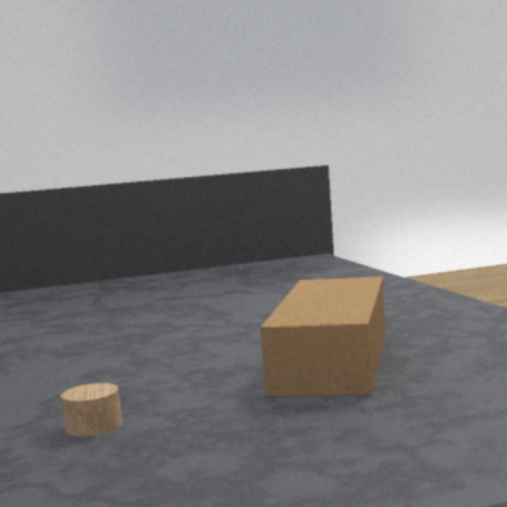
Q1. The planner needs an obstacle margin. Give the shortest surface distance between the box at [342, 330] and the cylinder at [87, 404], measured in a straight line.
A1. 111 mm

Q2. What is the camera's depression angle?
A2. 8 deg

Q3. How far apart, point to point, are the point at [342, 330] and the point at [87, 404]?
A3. 192 mm

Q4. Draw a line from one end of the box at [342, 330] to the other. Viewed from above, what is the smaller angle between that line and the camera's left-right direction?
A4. 78 deg

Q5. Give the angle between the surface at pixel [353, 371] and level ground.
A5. 90 deg

